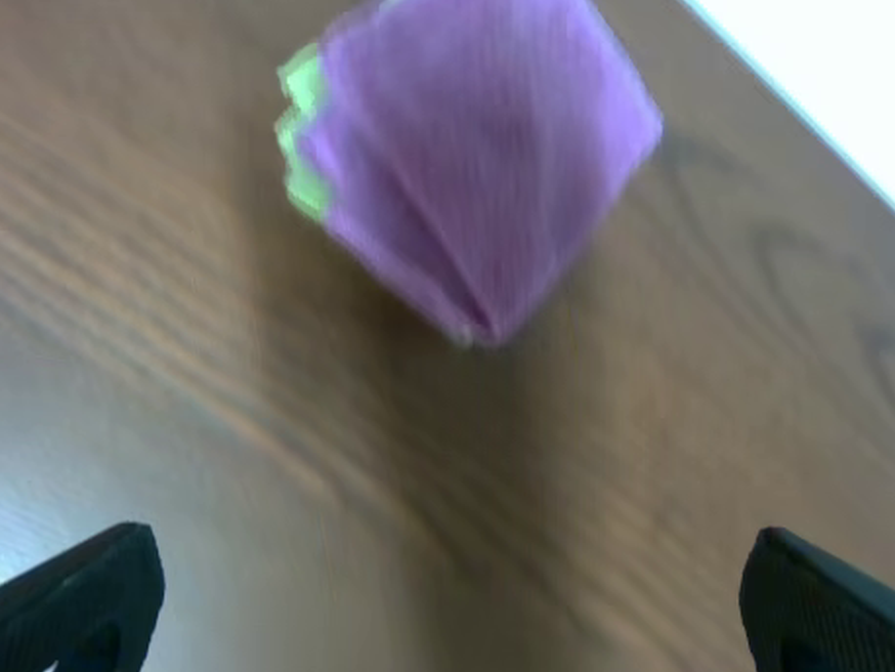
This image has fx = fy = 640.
Looking down the gripper's axis, how far ahead of the tips is the violet-purple cloth at pixel <477, 139> (m)? Reply in plain English.
Answer:
I'd say 0.165 metres.
Where does the violet-purple cloth at pixel <477, 139> sit, left or right, with respect to the gripper? Reply in plain English.
Answer:
Looks like right.
how far is the violet-purple cloth at pixel <477, 139> off the gripper line vertically in the hand cam
[m] Reply in plain English.
Answer:
Moving 0.035 metres up aligns it.
